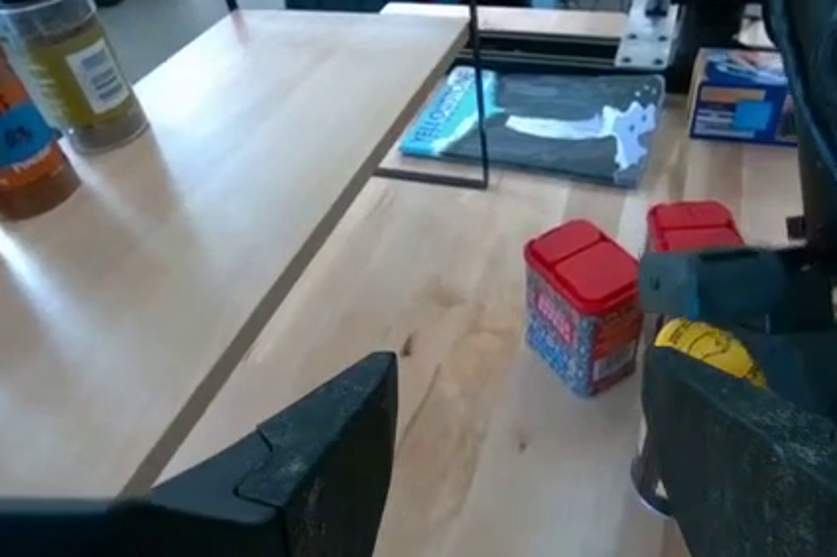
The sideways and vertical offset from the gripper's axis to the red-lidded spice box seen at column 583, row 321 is 5.7 centimeters to the right and 8.8 centimeters down.
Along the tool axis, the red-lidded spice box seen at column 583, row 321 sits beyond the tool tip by 21.1 centimeters.
